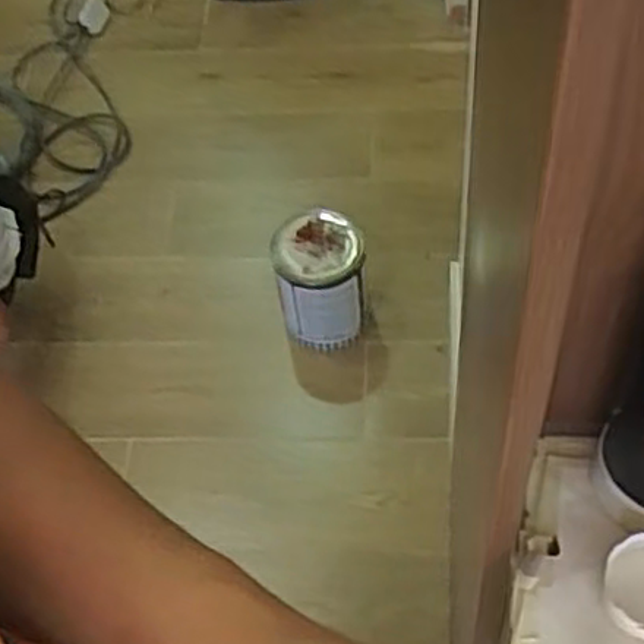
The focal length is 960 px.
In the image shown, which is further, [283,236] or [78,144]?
[78,144]

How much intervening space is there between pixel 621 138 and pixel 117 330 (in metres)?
1.554

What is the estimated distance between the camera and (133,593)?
35.6 centimetres

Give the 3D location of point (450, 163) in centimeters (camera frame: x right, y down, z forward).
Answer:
(27.6, -33.9, 207.1)

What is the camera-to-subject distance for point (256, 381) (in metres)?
1.810

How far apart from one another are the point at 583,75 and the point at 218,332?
1.431 meters

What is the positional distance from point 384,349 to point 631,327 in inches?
47.53

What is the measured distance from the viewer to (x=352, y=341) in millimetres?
1786

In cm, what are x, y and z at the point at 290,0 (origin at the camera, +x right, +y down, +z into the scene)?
(-7.5, -78.2, 239.3)

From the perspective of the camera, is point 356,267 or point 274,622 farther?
point 356,267

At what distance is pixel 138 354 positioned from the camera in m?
1.917

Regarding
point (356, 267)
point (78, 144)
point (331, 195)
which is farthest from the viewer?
point (78, 144)

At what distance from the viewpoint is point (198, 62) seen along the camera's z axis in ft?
7.762

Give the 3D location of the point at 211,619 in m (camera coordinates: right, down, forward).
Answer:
(-0.040, 0.107, 0.341)

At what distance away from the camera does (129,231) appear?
2104mm

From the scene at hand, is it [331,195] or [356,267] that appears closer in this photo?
[356,267]

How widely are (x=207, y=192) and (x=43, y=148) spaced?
491mm

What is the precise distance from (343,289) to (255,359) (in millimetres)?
225

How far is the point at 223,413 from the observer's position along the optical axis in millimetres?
1805

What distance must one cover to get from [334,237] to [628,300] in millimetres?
1164

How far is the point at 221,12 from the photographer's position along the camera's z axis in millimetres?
2475

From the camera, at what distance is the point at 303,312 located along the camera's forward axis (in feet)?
5.969

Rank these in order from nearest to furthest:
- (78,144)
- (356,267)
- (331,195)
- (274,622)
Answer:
(274,622), (356,267), (331,195), (78,144)
